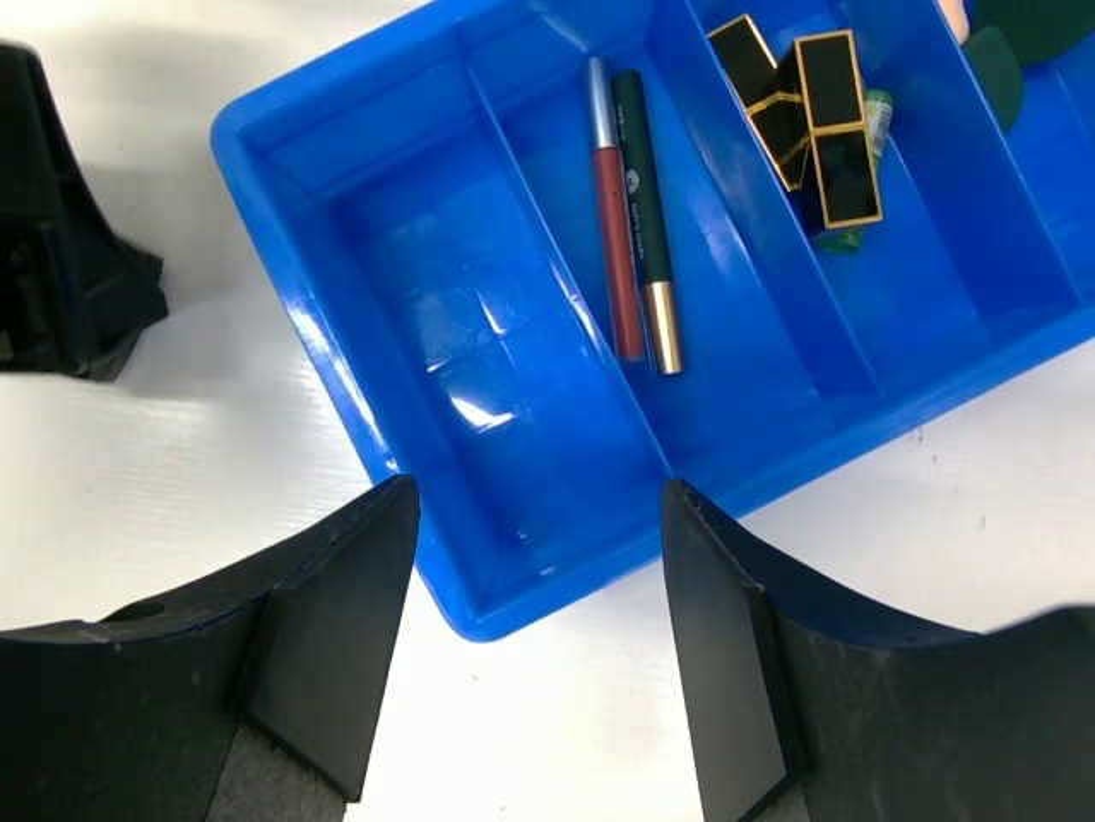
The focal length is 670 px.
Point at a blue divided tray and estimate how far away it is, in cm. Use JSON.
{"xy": [408, 175], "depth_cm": 29.7}
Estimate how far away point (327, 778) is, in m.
0.09
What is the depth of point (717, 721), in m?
0.09
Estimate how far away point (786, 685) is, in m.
0.07
